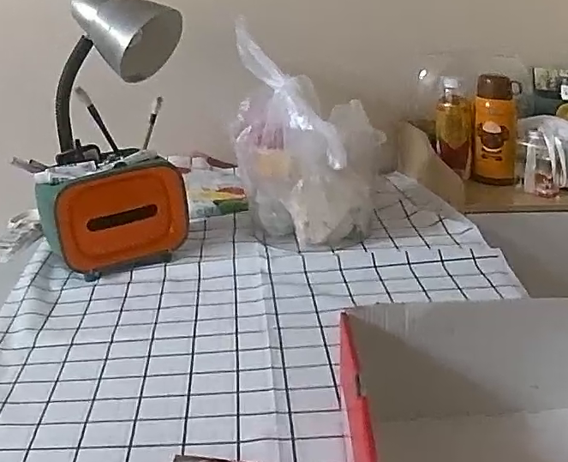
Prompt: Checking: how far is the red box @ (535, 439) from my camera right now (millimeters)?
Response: approximately 508 mm

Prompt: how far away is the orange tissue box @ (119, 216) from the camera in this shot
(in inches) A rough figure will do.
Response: approximately 33 in

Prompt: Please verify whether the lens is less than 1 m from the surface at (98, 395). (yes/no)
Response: yes

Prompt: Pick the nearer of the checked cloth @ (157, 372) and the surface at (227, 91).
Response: the checked cloth @ (157, 372)

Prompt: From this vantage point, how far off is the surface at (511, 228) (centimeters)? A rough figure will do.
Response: approximately 103 cm

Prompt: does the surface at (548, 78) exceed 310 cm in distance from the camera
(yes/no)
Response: no

